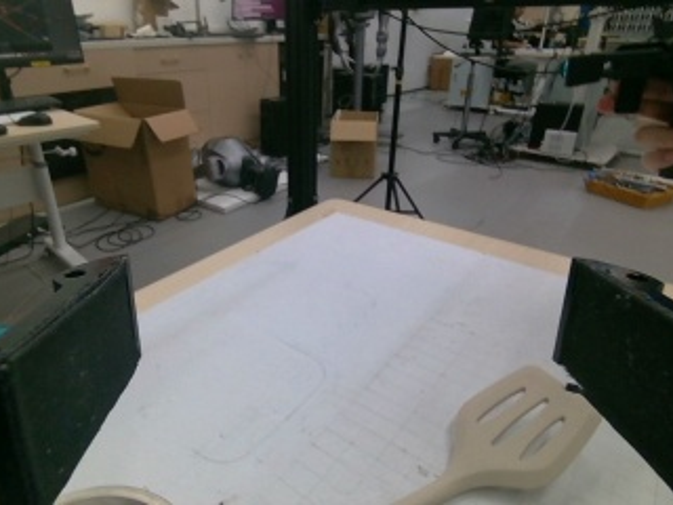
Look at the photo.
* **nearer of the spot at pixel <247, 276> and the spot at pixel <419, 386>:** The spot at pixel <419, 386>
* **the spot at pixel <629, 409> depth (from camera):** 0.081 m
* **far object the spot at pixel <135, 99> vs the spot at pixel <541, 377>:** The spot at pixel <135, 99>
* **Euclidean the spot at pixel <541, 377>–the spot at pixel <419, 386>:** 0.101 m
* **the spot at pixel <451, 445> distance from viewpoint:** 0.363 m
* **the spot at pixel <558, 209> z distance from camera:** 2.635 m
